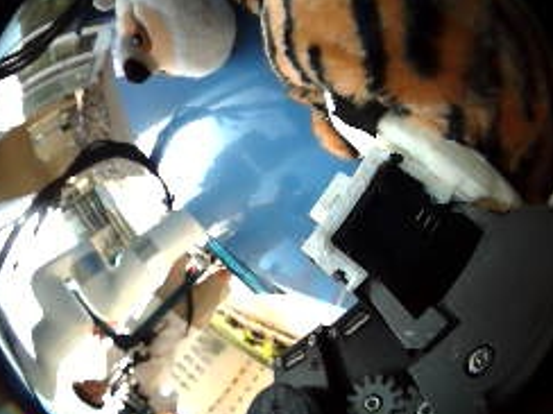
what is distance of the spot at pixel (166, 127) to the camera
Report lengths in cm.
19.7
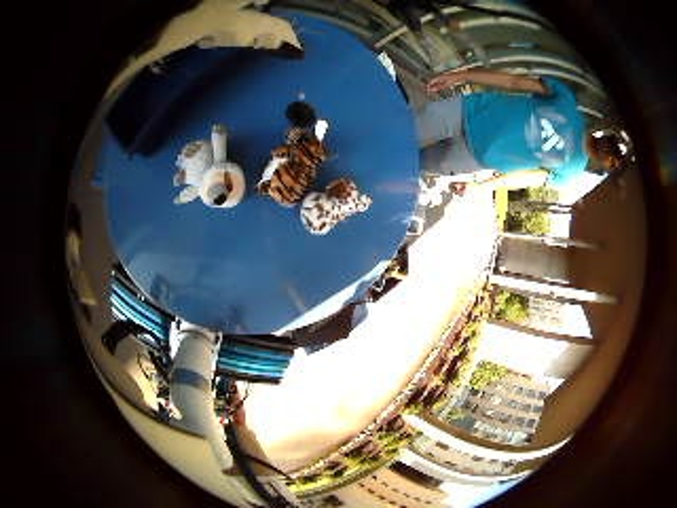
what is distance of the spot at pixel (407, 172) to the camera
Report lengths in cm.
58.9
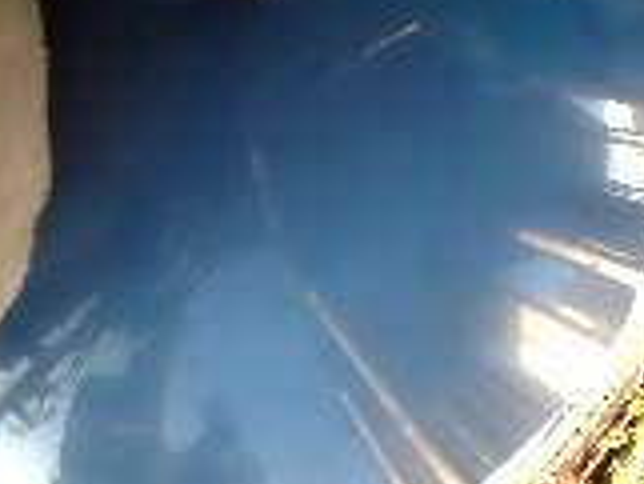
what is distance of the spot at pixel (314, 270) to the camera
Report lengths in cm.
8.9
